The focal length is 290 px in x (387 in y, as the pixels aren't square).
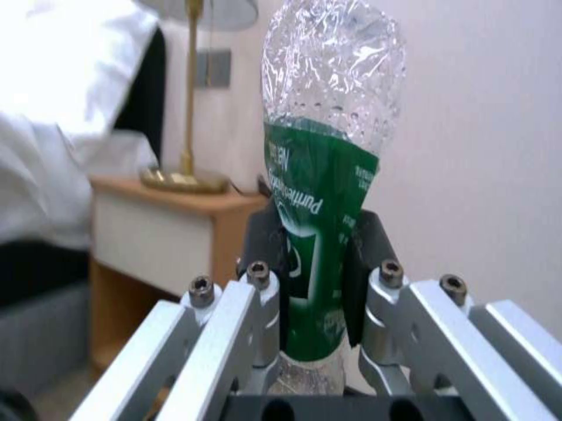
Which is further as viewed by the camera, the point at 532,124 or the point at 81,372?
the point at 81,372

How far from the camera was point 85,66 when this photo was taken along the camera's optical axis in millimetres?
831

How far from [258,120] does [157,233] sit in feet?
1.38

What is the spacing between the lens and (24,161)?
1.815ft

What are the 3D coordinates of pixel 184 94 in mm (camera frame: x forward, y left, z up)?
(994, 337, 308)

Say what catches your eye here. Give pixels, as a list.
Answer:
- green label (319, 192)

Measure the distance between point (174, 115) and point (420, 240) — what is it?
85.1 cm

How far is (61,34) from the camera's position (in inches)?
33.75

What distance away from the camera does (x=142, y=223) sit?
0.64m

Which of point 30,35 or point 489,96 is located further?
point 30,35

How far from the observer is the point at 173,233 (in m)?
0.61

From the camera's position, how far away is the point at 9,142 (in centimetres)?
52.6

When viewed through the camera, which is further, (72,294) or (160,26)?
(160,26)

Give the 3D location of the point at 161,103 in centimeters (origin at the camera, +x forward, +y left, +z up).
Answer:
(102.1, 42.9, 29.3)

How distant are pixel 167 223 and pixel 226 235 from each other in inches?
5.02

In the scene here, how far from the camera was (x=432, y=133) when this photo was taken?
2.302 feet

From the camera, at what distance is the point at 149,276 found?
25.55 inches

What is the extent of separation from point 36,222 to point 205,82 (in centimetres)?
56.6
